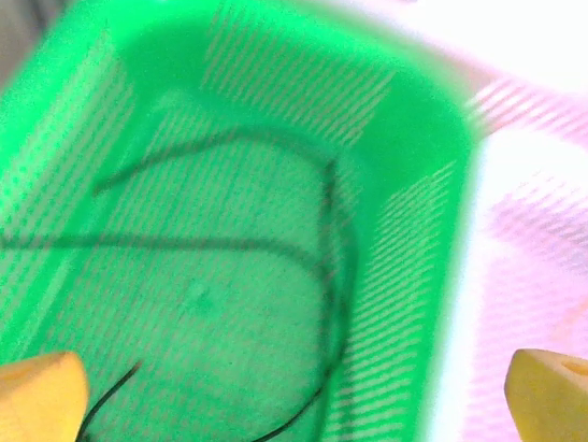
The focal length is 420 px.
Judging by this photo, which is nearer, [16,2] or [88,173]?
[88,173]

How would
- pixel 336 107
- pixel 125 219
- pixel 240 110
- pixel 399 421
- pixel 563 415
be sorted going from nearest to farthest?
pixel 563 415
pixel 399 421
pixel 125 219
pixel 336 107
pixel 240 110

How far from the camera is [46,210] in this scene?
0.834 feet

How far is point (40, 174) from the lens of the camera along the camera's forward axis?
0.237 meters

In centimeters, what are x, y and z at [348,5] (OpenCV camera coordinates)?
(3.7, -14.7, 28.6)

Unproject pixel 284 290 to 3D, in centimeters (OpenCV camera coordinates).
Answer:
(-0.7, 5.0, 30.6)

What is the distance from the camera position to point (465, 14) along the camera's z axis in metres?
0.268

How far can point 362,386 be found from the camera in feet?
0.840

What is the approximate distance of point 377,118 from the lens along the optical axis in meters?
0.316

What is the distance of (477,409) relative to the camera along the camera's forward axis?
30.7cm

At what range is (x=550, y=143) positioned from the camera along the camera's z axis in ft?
0.901

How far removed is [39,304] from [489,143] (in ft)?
0.990

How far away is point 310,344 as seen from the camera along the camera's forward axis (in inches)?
11.73

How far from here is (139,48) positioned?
0.281 metres

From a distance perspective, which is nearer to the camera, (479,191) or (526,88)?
(479,191)

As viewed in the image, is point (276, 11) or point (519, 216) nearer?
point (276, 11)

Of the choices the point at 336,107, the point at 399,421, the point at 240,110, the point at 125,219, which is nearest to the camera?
the point at 399,421

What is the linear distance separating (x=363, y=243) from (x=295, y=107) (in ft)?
0.391

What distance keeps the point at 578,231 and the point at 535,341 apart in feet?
0.303

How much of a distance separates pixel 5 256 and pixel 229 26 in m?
0.200

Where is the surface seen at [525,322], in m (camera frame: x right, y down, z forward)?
(0.185, 0.081, 0.340)

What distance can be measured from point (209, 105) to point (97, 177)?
0.104 m

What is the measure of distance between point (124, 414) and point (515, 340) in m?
0.289
